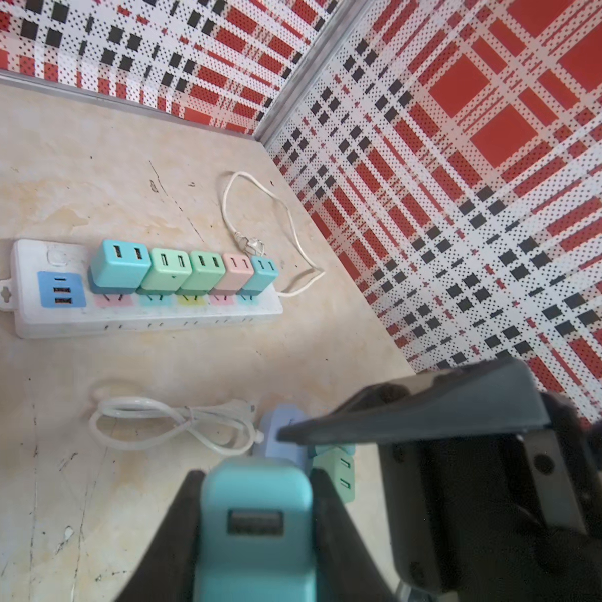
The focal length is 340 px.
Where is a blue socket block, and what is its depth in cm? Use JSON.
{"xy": [122, 260], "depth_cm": 28.7}
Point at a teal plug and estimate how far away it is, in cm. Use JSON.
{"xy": [256, 548], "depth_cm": 7.3}
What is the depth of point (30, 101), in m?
0.424
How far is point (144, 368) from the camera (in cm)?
33.2
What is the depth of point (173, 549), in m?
0.066
